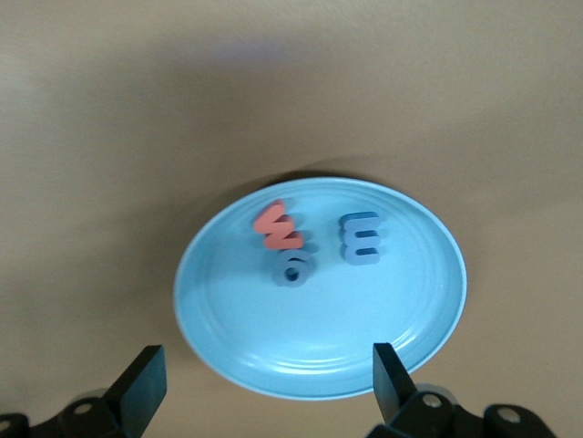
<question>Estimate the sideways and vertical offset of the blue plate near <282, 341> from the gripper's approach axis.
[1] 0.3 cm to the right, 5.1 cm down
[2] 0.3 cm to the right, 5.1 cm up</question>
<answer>[1]</answer>
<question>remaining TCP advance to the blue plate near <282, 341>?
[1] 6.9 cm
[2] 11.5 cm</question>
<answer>[2]</answer>
